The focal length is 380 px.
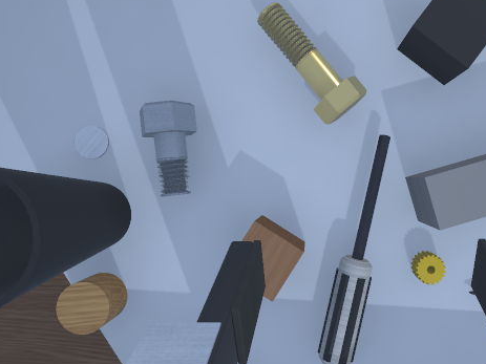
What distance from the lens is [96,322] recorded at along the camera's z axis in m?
0.265

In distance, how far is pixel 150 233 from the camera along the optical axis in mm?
284

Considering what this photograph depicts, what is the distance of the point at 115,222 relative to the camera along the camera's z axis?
0.856 ft

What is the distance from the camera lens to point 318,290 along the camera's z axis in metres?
0.262

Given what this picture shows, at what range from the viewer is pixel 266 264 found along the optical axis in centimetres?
23.3

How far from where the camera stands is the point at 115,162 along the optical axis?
28.7 centimetres

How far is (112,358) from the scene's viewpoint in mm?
291

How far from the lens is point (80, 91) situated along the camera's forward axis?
0.955ft

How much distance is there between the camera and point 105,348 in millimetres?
292
